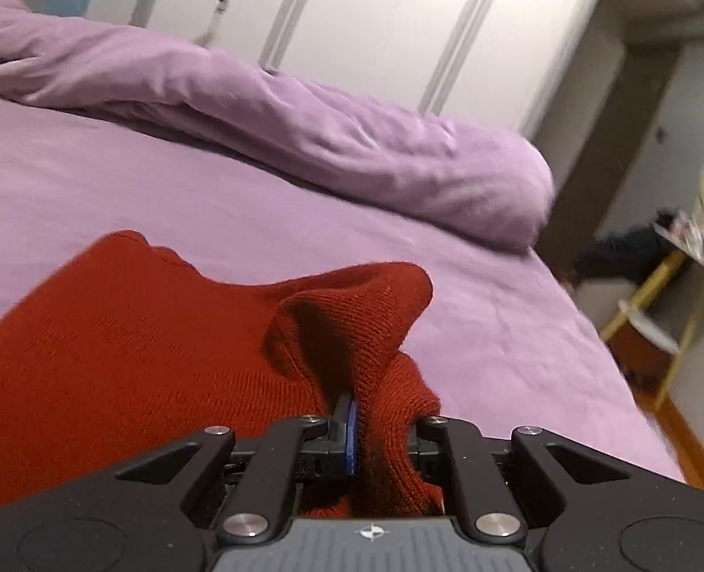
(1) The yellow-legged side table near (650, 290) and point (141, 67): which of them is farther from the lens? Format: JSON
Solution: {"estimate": "yellow-legged side table near (650, 290)"}
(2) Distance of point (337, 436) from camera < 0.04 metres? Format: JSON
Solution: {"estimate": false}
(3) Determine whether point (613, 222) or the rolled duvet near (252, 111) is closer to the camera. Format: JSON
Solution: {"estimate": "rolled duvet near (252, 111)"}
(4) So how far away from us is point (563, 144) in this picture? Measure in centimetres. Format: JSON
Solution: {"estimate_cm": 318.5}
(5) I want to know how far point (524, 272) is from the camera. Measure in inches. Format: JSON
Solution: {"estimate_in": 27.2}
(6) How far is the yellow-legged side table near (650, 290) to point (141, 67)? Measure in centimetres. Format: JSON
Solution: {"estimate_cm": 194.8}
